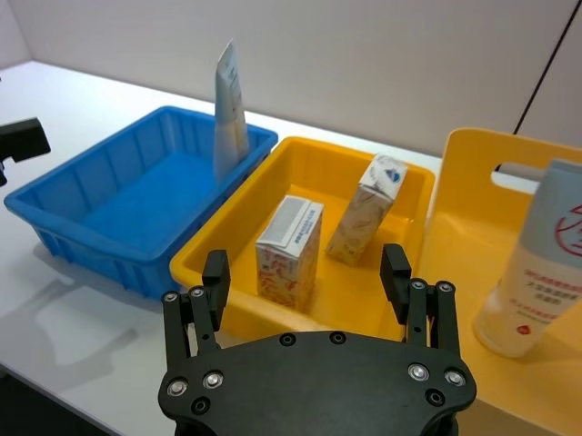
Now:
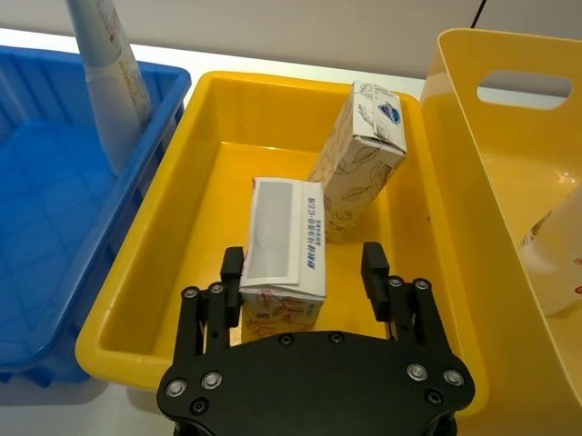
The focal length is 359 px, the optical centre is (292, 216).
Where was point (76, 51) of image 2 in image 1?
[213, 114]
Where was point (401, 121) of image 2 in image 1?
[400, 181]
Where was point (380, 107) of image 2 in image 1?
[386, 170]
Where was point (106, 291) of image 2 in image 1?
[192, 240]
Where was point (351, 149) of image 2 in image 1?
[357, 192]
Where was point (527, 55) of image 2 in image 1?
[527, 154]
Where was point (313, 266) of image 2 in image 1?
[297, 242]
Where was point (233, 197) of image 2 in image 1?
hidden
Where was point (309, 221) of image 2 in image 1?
[306, 221]
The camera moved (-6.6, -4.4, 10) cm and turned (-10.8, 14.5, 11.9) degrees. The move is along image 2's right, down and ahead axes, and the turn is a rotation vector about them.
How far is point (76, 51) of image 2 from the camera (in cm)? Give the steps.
In image 1: (213, 114)
Lens distortion: small
Without the rotation = (213, 114) rotated by (10.8, -14.5, -11.9) degrees = (68, 53)
Shift in x = 68 - 76 = -8 px, too small to triangulate
Depth by eye ≈ 44.0 cm
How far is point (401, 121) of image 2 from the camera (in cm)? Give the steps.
In image 1: (400, 181)
Lens distortion: small
Without the rotation = (400, 181) rotated by (10.8, -14.5, -11.9) degrees = (292, 101)
Shift in x = 292 - 401 = -109 px
Pixels from centre = 292 - 292 = 0 px
Depth = (focal length · move right - pixels from centre · move ahead) / shift = (359 · (-6.6) - 0 · 10) / (-109) = (-2369.4 - 0) / (-109) = -2369.4 / (-109) = 21.7 cm
